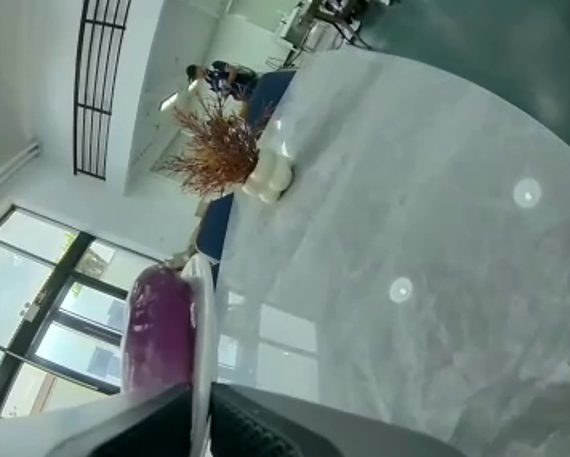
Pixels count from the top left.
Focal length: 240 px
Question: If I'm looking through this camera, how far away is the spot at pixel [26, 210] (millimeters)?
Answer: 3067 mm.

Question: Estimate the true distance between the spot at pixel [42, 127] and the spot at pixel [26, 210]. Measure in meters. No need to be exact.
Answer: 1.78 m.

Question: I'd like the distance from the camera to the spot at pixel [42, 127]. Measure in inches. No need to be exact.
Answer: 126 in.

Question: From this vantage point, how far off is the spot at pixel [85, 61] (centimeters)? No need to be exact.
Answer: 281 cm.

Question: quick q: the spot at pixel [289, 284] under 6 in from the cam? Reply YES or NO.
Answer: NO.

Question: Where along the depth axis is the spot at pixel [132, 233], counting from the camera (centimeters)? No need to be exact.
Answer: 398 cm.

